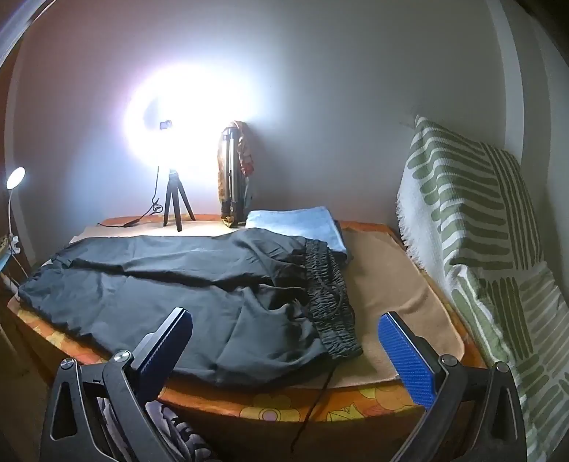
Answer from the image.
(1) At what distance from the camera does the point at [352, 320] appear?
Solution: ~336 millimetres
(2) Assess if the point at [458, 213] is at a larger distance from the camera than the point at [368, 370]. Write 1 for yes and 0 for no.
Solution: 1
(3) Which object lies further away from the lens, the point at [286, 321] or the point at [300, 274]?
Solution: the point at [300, 274]
(4) What's farther from the viewpoint: the point at [120, 294] or the point at [412, 278]?
Solution: the point at [412, 278]
(5) Say how far the point at [120, 294] is from the point at [286, 321].
Solution: ~323 millimetres
